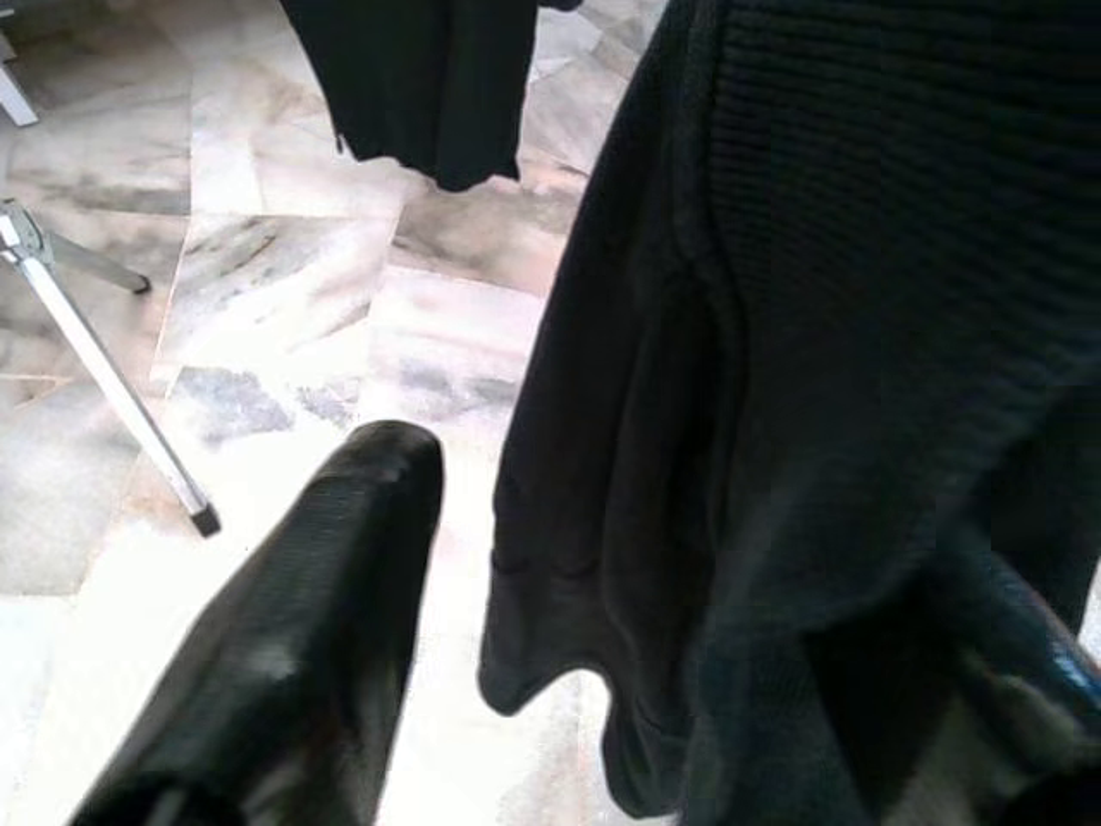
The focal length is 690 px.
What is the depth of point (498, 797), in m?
0.689
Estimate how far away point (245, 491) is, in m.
0.858
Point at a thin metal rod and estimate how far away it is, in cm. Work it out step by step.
Position in the image: (81, 336)
Endpoints: (28, 258), (199, 511)
Apparent span = sqrt((199 - 28)**2 + (511 - 258)**2) = 305 px
Real span ~ 31.8 cm
Distance = focal length * real span / apparent span = 690 * 31.8 / 305 = 71.9 cm
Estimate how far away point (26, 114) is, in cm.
123.1
